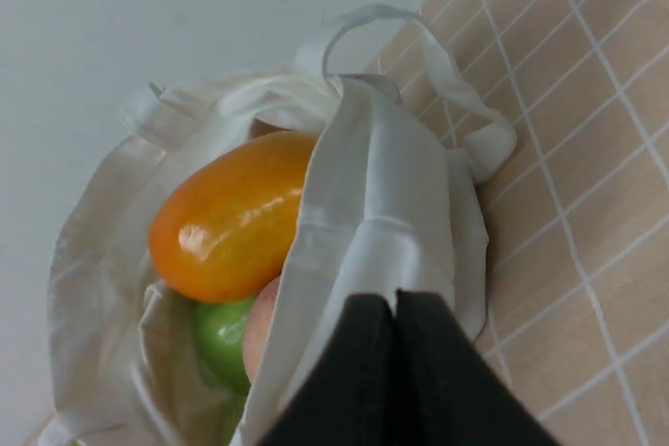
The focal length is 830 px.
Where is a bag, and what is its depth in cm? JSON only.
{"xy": [391, 233], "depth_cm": 33.3}
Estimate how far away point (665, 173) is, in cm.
34.5
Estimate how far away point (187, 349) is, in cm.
43.6
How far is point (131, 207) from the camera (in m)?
0.465
